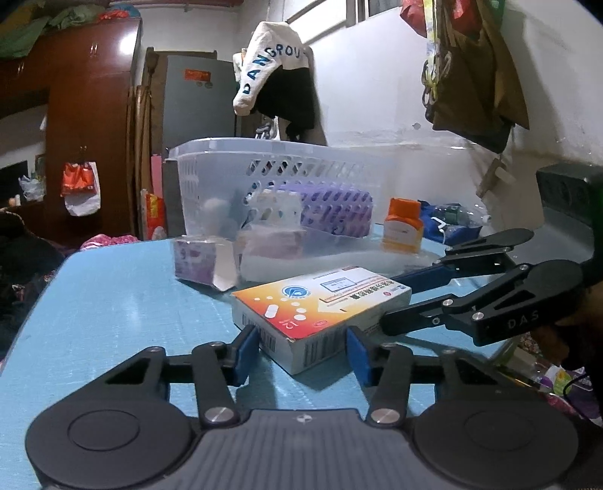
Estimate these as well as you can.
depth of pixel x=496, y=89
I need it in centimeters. Around 46.5 centimetres
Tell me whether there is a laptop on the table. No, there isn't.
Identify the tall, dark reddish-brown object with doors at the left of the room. A wardrobe
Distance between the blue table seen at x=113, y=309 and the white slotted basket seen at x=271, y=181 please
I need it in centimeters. Around 18.7 centimetres
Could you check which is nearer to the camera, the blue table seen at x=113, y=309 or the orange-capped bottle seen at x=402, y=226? The blue table
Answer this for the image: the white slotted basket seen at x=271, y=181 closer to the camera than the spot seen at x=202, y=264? Nope
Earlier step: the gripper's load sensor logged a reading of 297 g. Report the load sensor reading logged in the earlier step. 297 g
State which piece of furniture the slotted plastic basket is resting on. The basket is on the blue table.
